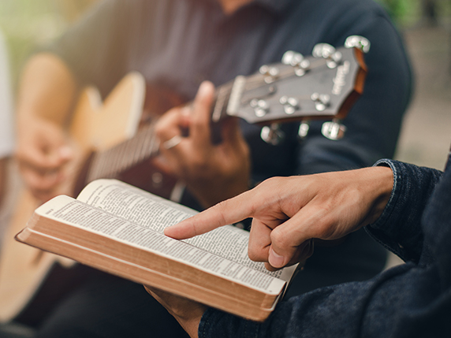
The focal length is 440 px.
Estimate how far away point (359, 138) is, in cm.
64.8
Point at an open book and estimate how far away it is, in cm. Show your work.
Pixel: (150, 253)
Edges: (37, 208), (283, 291)
Apparent span = √((283 - 37)² + (291 - 208)²) = 260 px
True span ≈ 21.1 cm
Distance from the camera = focal length · true span / apparent span = 440 · 21.1 / 260 = 35.7 cm
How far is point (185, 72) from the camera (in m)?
0.860
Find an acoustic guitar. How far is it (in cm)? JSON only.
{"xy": [135, 146], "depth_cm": 75.7}
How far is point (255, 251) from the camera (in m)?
0.407
